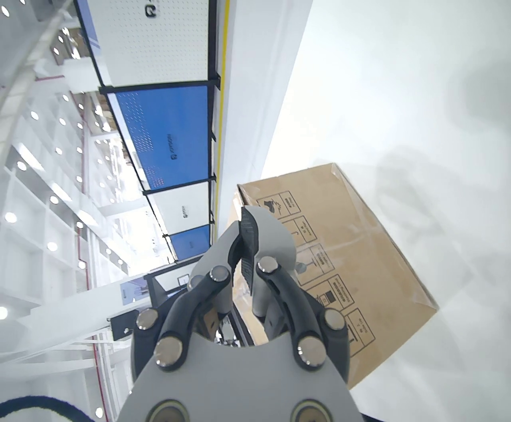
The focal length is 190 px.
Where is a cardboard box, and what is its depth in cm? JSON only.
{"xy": [357, 273], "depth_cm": 21.9}
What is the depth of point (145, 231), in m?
5.35
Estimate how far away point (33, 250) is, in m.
3.36
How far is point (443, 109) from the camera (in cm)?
16.1
